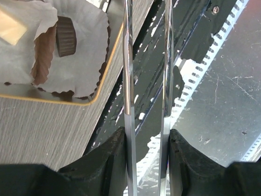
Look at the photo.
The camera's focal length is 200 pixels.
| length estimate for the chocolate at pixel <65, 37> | 3.3 cm |
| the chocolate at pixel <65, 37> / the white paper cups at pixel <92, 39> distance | 2.8 cm |
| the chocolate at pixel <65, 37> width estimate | 1.7 cm |
